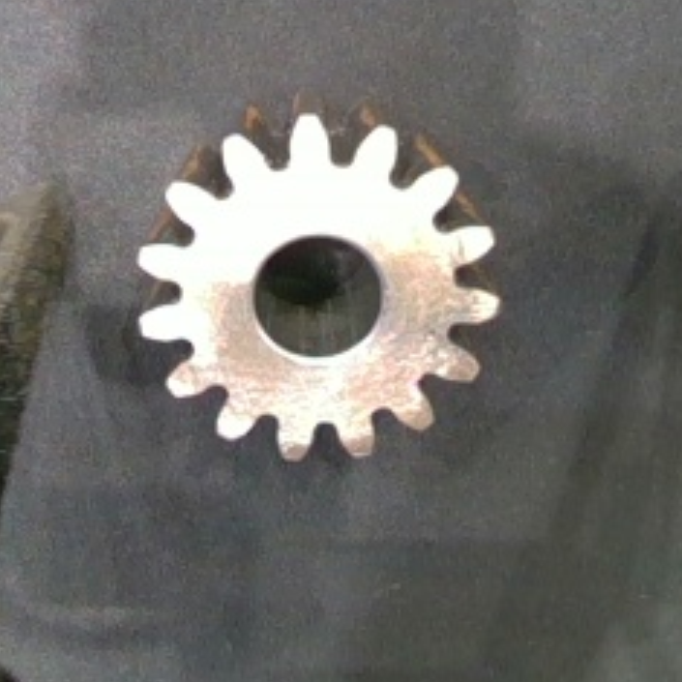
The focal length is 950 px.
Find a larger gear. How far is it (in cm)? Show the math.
Location: (314, 222)
Opposite edges: (302, 114), (328, 421)
Size in pixels = sqrt((328 - 302)^2 + (421 - 114)^2) = 308 px
True size ≈ 3.6 cm
Depth = focal length * true size / size in pixels = 950 * 3.6 / 308 = 11.1 cm
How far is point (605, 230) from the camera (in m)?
0.132
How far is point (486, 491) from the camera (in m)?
0.144
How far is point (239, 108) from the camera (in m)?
0.127
